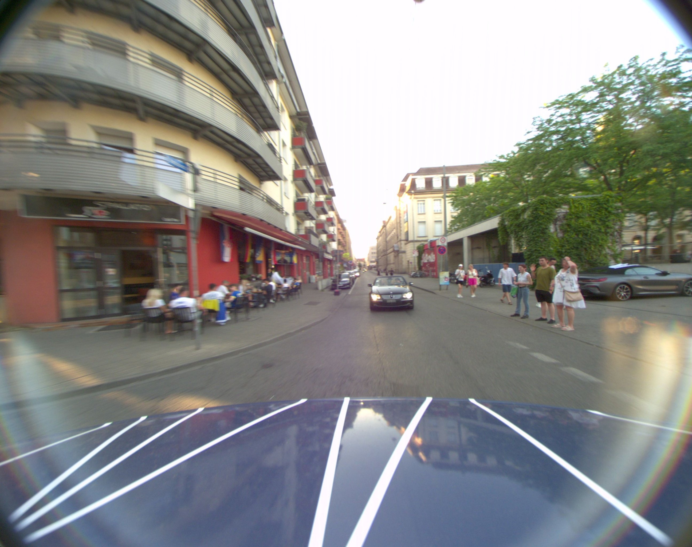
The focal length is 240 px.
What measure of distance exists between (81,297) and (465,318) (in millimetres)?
13226

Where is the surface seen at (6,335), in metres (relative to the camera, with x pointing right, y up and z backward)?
(-10.13, -1.75, -7.22)

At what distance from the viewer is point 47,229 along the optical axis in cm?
732

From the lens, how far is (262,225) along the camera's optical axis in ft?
37.0

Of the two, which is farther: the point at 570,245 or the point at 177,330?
the point at 570,245

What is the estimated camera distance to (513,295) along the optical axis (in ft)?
25.2

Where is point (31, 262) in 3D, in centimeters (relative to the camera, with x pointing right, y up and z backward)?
(-954, 40, -734)

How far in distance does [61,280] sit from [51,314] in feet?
3.45

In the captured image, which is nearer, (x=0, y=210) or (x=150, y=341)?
(x=150, y=341)

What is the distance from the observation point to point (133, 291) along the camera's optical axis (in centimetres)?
1058

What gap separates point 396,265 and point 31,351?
196 ft

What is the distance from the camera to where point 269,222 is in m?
11.6

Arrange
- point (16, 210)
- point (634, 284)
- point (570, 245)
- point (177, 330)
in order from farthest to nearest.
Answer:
point (570, 245) > point (634, 284) > point (16, 210) > point (177, 330)

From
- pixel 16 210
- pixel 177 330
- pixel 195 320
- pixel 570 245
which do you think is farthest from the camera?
pixel 570 245

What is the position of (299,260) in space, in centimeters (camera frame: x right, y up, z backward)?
(-450, 145, -2261)

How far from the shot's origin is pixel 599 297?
9.35m

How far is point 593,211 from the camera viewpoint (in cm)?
1277

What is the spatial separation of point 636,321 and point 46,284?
1741cm

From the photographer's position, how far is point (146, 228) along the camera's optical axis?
323 inches

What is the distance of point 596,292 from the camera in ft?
30.8

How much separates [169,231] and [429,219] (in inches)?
1961

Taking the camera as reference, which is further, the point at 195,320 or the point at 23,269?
the point at 23,269

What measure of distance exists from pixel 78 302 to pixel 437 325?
467 inches
